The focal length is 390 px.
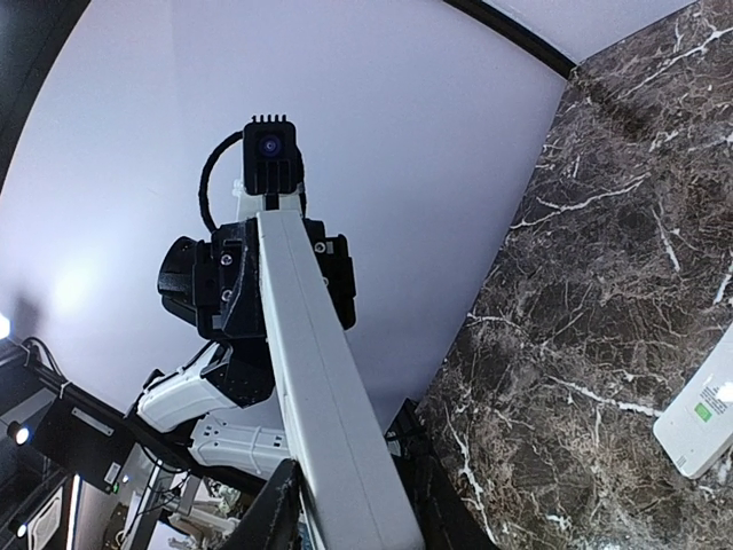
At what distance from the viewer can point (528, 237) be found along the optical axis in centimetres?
54.3

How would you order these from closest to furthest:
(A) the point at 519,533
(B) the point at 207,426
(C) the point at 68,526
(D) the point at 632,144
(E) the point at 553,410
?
(A) the point at 519,533 < (E) the point at 553,410 < (D) the point at 632,144 < (B) the point at 207,426 < (C) the point at 68,526

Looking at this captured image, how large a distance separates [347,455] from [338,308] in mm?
172

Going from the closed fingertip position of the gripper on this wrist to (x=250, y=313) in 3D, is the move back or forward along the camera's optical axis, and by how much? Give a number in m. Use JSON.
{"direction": "forward", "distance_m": 0.105}

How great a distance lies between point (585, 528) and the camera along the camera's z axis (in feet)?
0.753

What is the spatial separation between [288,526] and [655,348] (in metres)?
0.317

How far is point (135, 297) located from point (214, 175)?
25.8 cm

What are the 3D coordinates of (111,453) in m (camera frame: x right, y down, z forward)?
(-0.542, 0.393, 0.695)

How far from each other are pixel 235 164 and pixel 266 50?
0.215 metres

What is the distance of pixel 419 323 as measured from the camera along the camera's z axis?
66.3cm

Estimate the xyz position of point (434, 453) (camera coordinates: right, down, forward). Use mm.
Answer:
(112, 250, 510)

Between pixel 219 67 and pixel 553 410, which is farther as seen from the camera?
pixel 219 67

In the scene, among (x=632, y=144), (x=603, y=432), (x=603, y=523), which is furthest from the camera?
(x=632, y=144)

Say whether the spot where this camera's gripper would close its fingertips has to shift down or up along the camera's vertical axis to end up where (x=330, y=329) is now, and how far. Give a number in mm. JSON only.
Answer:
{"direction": "up", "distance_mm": 36}

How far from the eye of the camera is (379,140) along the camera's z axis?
630mm

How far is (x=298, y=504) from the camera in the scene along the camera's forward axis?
0.285 ft

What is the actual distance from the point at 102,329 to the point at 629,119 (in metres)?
0.901

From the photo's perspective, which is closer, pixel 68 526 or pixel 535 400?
pixel 535 400

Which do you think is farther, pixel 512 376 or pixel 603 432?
pixel 512 376

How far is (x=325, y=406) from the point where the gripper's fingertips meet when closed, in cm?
2.1

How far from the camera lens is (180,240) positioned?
0.310 metres

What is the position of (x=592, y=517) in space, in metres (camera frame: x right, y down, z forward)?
(0.187, 0.190, 0.230)

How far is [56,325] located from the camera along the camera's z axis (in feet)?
1.993

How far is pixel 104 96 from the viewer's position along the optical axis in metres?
0.572

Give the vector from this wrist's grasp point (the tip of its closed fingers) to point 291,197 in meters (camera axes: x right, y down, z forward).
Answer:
(-0.043, -0.104, 0.163)

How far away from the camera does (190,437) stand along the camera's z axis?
476 millimetres
